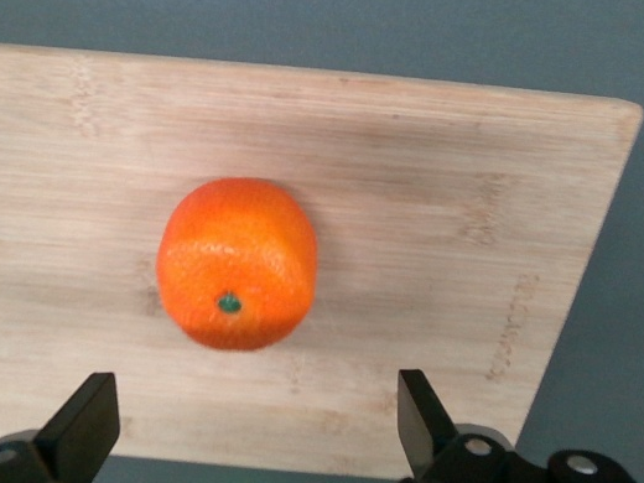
Operator: What's the orange at (237, 264)'s width?
Robot: approximately 6.3 cm
Operator: what is distance of the orange at (237, 264) to the camera
Robot: approximately 17.7 cm
